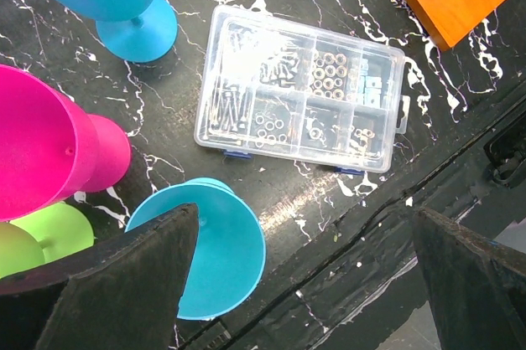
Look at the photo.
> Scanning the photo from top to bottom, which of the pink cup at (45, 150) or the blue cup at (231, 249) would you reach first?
the pink cup
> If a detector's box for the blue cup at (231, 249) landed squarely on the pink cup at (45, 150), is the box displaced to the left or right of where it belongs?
left
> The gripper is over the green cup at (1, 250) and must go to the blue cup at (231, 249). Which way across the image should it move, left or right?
right
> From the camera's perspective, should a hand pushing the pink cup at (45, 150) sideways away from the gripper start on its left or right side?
right
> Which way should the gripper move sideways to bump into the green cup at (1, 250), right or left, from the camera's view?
left
